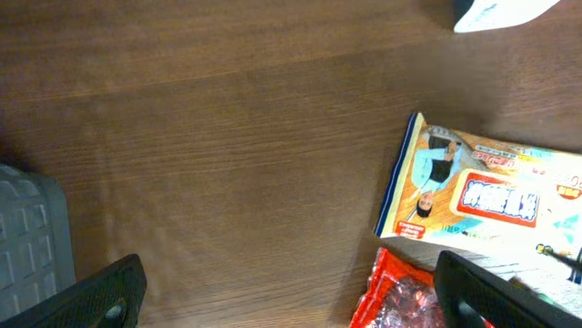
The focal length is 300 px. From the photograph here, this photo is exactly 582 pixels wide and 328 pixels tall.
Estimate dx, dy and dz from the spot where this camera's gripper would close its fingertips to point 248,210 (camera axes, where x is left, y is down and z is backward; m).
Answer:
(0.048, 0.018, -0.237)

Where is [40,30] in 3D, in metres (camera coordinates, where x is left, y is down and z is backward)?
(0.276, -0.146, -0.321)

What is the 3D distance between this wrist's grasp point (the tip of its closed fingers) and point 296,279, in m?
0.260

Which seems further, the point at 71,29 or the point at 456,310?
the point at 71,29

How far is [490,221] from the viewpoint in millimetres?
303

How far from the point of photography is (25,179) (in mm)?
277

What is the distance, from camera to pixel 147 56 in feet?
1.056

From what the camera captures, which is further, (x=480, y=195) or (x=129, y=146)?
(x=129, y=146)

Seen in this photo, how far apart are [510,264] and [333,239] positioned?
20.8 centimetres

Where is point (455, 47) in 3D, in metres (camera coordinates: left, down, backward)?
(-0.179, -0.128, -0.321)

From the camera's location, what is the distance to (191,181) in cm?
33.0

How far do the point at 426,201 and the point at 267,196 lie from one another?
0.553 feet

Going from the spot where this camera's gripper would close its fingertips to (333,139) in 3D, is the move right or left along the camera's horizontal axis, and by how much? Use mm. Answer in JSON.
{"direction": "right", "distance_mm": 46}

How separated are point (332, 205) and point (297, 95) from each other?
0.128m

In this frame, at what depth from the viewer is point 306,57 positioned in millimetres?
322

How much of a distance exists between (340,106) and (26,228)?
1.053 feet

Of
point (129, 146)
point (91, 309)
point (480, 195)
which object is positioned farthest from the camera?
point (129, 146)

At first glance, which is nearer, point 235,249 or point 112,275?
point 112,275

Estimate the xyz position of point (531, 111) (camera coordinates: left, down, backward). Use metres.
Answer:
(-0.267, -0.059, -0.326)

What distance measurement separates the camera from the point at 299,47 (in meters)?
0.322

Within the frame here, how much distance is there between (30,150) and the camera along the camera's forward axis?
0.327m

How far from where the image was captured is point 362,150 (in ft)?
1.077

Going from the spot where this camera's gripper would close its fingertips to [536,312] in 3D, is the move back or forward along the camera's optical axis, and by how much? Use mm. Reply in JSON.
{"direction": "back", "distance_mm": 36}

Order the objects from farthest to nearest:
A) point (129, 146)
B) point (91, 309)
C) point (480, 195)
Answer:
point (129, 146)
point (480, 195)
point (91, 309)

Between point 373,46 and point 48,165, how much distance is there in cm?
38.5

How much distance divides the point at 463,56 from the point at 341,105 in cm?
14.4

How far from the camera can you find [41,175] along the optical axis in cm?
31.8
